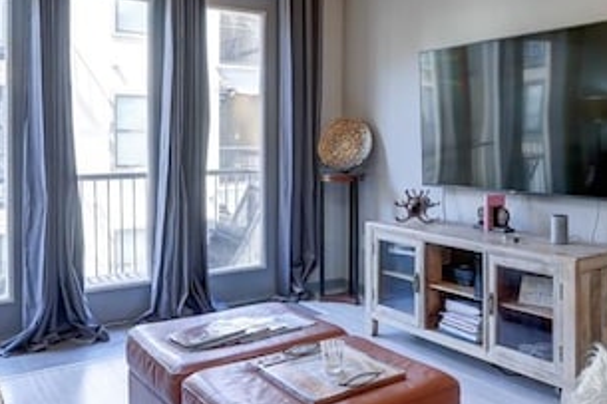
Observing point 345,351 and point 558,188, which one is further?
point 558,188

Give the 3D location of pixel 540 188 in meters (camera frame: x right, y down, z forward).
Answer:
(1.26, -0.07, 3.21)

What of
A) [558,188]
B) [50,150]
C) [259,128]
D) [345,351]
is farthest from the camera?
[259,128]

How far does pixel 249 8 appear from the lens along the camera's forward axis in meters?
4.57

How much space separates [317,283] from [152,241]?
131 cm

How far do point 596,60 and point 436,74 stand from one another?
3.78 ft

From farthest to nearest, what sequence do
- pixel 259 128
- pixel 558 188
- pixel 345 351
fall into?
pixel 259 128
pixel 558 188
pixel 345 351

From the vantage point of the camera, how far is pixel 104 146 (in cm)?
430

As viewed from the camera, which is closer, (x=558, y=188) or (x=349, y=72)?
(x=558, y=188)

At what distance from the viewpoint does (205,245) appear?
14.4 feet

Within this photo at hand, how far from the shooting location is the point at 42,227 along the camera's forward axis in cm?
382

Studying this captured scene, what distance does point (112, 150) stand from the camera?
4333 mm

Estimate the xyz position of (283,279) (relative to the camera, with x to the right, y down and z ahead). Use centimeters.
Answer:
(-13, 56, 477)

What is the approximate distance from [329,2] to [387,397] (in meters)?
3.58

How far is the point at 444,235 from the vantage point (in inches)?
135

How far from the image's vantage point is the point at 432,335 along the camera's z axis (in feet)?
11.7

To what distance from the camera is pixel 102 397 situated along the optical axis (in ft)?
10.5

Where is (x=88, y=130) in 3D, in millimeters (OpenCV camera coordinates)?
(-1370, -478, 4222)

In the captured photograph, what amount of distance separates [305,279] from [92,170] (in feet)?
5.51

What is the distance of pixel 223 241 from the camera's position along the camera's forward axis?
4.81m

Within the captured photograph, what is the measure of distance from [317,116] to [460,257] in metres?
1.75

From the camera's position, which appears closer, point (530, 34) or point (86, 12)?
point (530, 34)

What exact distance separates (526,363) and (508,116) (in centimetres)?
131
